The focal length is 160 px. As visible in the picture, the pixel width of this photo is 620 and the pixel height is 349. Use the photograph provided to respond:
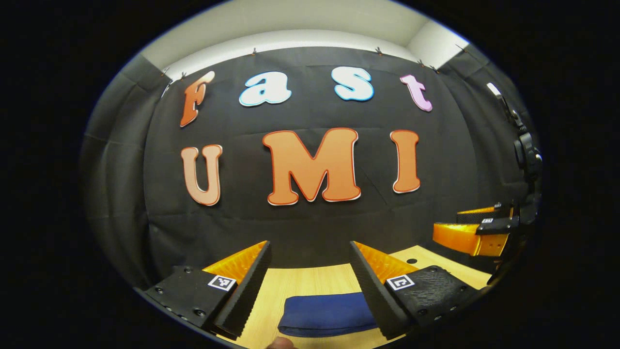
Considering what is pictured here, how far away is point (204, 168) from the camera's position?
59.9 cm

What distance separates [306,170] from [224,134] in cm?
41.7

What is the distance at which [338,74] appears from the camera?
1.974ft

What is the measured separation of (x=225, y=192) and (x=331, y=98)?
2.215ft

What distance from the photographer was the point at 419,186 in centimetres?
60.8

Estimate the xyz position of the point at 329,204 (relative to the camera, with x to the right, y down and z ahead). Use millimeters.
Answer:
(85, 133, 648)

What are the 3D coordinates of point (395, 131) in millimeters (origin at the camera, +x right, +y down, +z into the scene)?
(389, -234, 595)

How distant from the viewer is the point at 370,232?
674 mm

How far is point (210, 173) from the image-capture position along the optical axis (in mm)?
599

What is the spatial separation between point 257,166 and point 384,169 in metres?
0.54

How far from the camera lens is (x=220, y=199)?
0.61 m

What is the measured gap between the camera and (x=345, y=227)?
66.7 centimetres

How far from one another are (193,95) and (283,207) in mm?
841

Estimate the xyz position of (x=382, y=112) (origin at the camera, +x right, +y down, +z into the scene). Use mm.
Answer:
(339, -337, 600)

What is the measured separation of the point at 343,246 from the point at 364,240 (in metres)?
0.11

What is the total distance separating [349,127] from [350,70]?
38.1cm

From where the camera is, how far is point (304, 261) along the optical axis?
68.8cm

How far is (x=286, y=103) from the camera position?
24.43 inches
